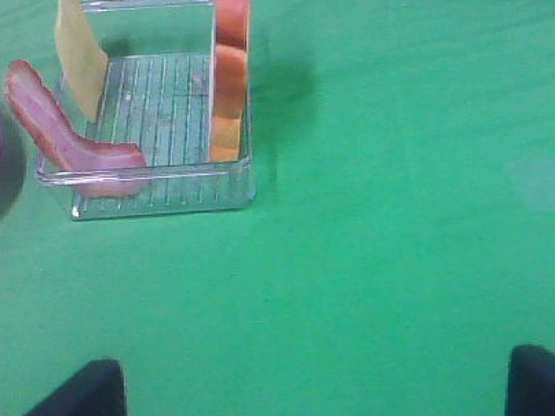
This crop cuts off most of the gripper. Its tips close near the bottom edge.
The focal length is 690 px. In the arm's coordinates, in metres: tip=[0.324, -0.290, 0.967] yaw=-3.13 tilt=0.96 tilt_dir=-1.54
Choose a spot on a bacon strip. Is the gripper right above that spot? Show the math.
Bacon strip: pixel (33, 102)
Going straight down, the gripper lands: below the picture
Gap right in the picture ≈ -0.167 m
Gap up in the picture ≈ 0.259 m
Picture right, in the arm's axes = (cos(yaw), sin(yaw)) = (cos(-3.13), sin(-3.13)) = (-1.000, -0.012)
Picture up, in the arm's axes = (-sin(yaw), cos(yaw)) = (0.012, -1.000)
Move = gap right * picture right + gap up * picture up = -0.167 * (-1.000, -0.012) + 0.259 * (0.012, -1.000) = (0.170, -0.257) m
New position = tip + move = (0.324, -0.290) + (0.170, -0.257) = (0.494, -0.547) m
Distance to move = sqrt(0.170^2 + (-0.257)^2) = 0.308 m
Lined up (within 0.02 m)? 0.308 >= 0.02, so no
